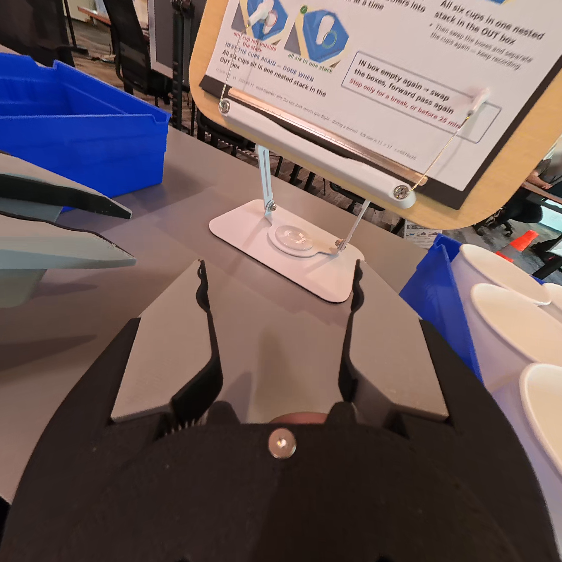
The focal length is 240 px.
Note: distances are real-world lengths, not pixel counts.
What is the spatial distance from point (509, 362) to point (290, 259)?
24.4 centimetres

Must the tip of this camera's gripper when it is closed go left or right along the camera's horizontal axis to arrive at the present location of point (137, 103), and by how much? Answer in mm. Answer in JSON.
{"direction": "left", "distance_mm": 204}

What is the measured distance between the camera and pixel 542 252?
3.48 metres

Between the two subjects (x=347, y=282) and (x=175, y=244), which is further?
(x=347, y=282)

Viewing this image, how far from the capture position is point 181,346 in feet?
0.25

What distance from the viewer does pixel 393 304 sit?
0.312 feet

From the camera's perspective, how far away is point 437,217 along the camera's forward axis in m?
0.21

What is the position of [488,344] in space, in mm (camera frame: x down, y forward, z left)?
(45, 168, -147)

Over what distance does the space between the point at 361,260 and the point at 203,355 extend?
0.10 meters

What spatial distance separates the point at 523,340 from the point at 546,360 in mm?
16

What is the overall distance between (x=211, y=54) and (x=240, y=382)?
0.33 m

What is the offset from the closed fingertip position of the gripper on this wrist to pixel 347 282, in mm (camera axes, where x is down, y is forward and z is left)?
(16, 186, -95)

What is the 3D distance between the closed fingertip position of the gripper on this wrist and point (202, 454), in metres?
0.12

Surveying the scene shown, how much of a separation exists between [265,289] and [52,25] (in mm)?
2099

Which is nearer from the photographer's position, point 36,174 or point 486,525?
point 486,525

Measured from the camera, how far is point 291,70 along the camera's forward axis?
0.739 ft

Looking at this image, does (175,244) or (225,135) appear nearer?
(175,244)

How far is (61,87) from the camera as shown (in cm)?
36.7

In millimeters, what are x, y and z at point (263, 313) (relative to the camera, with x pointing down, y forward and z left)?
(35, 259, 19)

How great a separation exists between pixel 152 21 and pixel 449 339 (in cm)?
97.2

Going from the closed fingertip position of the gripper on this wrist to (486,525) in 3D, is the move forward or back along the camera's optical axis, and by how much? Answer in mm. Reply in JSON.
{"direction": "back", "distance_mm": 113}

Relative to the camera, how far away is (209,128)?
1.89 metres

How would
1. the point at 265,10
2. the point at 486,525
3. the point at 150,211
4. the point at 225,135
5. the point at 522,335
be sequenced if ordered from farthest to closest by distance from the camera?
the point at 225,135 → the point at 150,211 → the point at 265,10 → the point at 522,335 → the point at 486,525

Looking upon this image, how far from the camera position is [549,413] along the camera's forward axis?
12.2cm

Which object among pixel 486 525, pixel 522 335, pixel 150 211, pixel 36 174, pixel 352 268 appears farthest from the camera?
pixel 352 268

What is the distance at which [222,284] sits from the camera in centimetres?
27.1

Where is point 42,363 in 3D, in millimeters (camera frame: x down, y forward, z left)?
(59, 167, 169)
